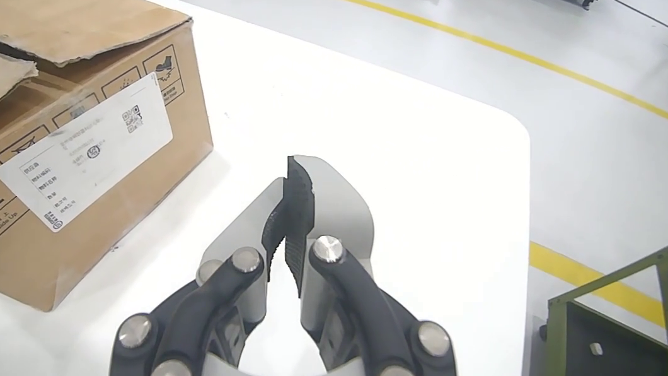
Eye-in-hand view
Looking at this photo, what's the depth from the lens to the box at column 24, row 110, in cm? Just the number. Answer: 18.0
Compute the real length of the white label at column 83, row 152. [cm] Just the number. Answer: 12.7
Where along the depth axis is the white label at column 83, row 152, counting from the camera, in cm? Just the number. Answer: 22.2
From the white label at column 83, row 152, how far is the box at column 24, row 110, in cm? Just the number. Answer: 4.8
